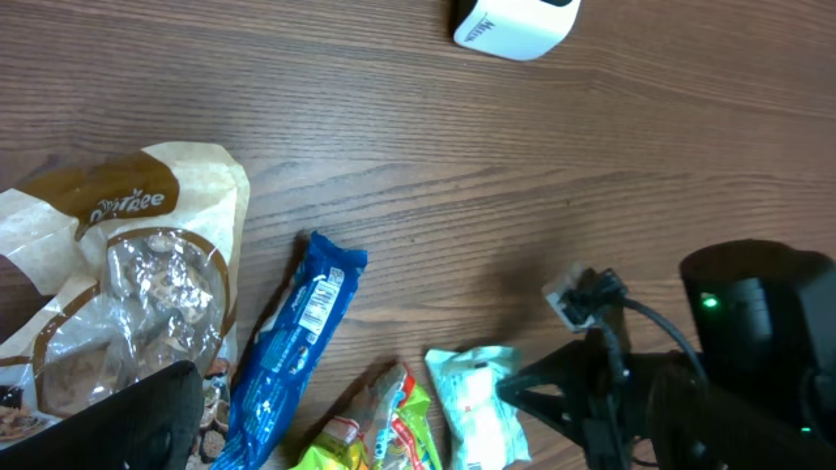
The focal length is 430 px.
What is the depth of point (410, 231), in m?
0.362
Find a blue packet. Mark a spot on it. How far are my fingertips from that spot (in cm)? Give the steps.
Where the fingertips would meet: pixel (415, 386), depth ≈ 9.5 cm
Blue packet: pixel (291, 340), depth ≈ 29.3 cm
Forward = object depth - fingertip depth = 29.3 - 9.5 = 19.8 cm
Right of the fingertips ≈ -8.8 cm
Down from the fingertips ≈ 3.8 cm
Straight-line distance = √(forward² + right² + down²) = √(19.8² + (-8.8)² + 3.8²) = 22.0 cm
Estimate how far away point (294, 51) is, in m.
0.317
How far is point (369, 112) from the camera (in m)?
0.343
